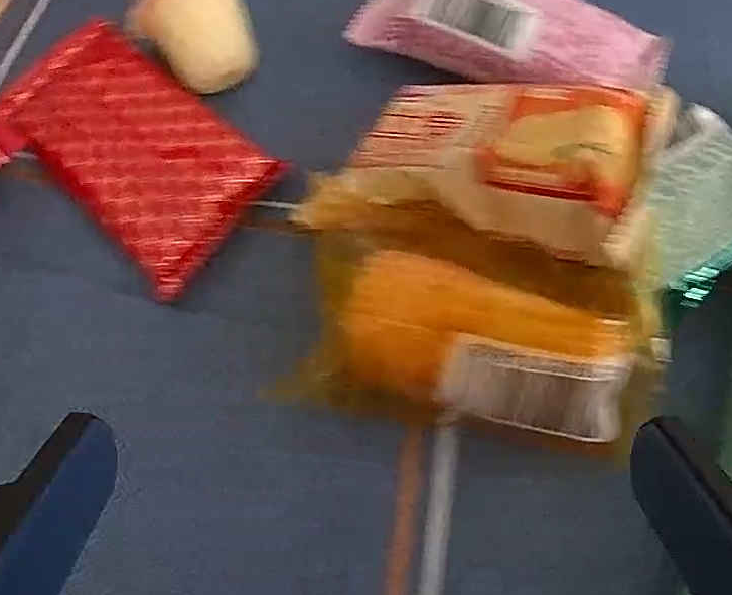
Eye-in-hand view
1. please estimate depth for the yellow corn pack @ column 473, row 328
~143mm.
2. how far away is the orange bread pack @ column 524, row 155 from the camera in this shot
~145mm.
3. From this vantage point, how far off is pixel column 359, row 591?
~163mm.
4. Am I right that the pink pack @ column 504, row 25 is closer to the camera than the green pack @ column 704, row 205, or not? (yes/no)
No.
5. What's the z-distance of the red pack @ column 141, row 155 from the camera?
~196mm.
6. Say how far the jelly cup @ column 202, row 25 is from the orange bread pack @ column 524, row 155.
~122mm.
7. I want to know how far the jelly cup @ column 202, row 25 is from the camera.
~193mm.
